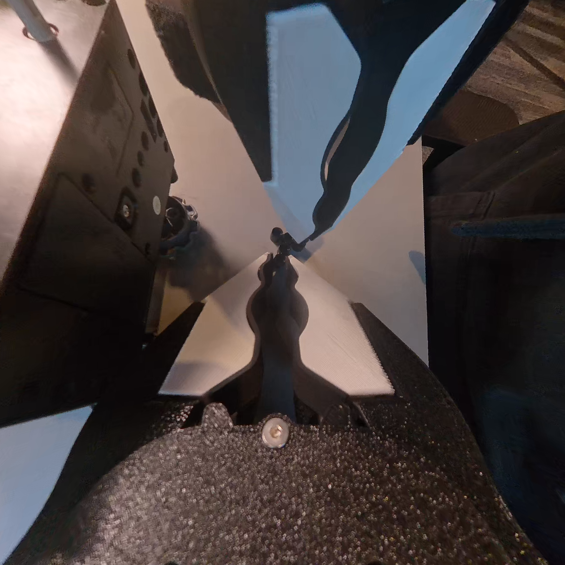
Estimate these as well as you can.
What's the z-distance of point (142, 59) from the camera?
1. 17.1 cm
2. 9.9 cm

1.

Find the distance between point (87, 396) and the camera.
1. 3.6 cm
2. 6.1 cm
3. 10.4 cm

2.

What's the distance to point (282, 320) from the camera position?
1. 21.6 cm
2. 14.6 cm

2.

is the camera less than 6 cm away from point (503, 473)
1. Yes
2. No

2.

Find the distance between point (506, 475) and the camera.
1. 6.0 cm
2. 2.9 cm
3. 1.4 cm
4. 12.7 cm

4.

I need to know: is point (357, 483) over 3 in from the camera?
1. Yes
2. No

2.

